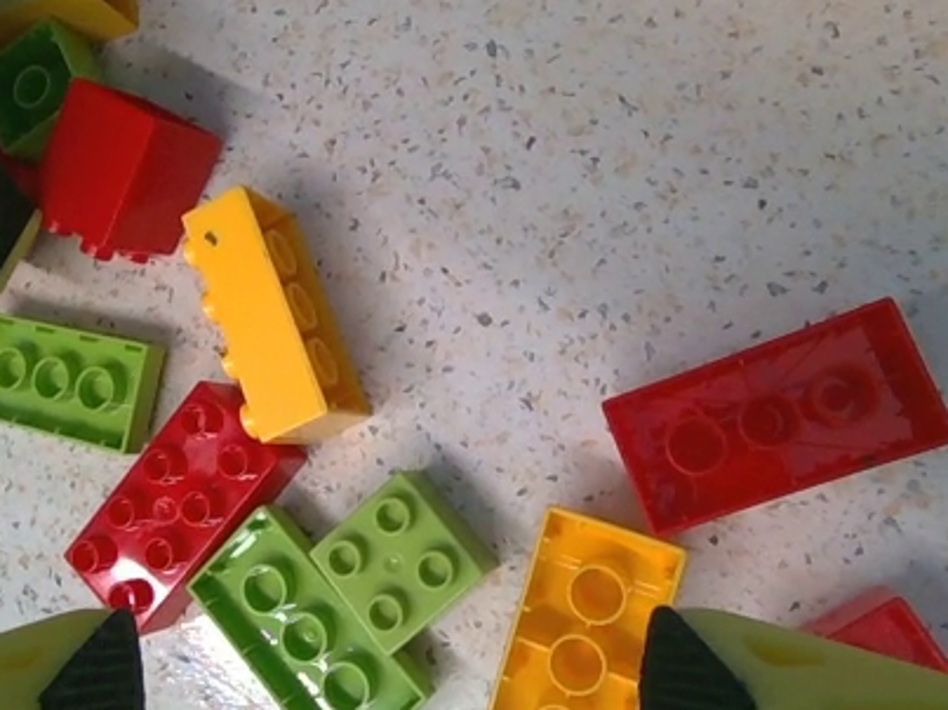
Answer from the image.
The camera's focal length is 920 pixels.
are your jaws right of the green lego at (36,374)? Yes
Picture the camera frozen in place: which way must the red lego at (836,398) move to reach the horizontal centre of the image? left
Quick check: if the gripper pushes 400 millimetres straight ahead, do the fingertips go beyond the green lego at (36,374)? Yes
